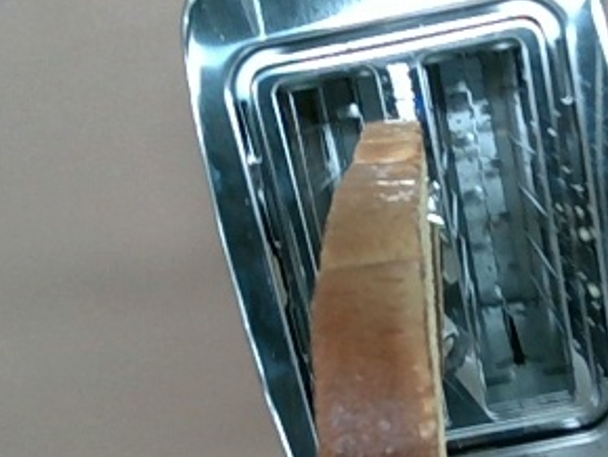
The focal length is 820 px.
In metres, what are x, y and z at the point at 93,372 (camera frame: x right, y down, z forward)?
(-0.128, 0.090, 0.526)

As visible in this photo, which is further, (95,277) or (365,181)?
(95,277)

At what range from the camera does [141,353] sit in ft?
1.70

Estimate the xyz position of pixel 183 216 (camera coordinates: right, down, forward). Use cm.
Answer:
(-6.8, -0.6, 49.8)

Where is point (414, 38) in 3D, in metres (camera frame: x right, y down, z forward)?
(0.038, -0.065, 0.282)

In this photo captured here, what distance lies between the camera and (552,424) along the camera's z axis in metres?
0.30

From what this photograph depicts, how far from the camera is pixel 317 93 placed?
29.4 centimetres

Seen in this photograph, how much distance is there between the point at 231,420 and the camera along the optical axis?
51.8 centimetres

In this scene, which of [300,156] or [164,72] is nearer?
[300,156]

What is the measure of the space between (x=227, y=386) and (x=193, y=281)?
0.227 ft

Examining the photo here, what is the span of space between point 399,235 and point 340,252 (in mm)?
10

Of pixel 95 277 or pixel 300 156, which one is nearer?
pixel 300 156

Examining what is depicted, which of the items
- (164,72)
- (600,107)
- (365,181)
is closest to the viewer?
(365,181)

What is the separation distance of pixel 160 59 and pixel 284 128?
0.685 feet

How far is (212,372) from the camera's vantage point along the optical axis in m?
0.51

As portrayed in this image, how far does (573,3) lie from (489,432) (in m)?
0.16

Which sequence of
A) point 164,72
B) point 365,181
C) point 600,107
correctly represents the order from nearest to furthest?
point 365,181 < point 600,107 < point 164,72

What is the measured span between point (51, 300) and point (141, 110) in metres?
0.13

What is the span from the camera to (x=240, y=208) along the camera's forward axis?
0.30 m

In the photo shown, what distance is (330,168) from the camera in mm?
302

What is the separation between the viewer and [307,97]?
0.967 ft

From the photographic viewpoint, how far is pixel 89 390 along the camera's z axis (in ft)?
1.74
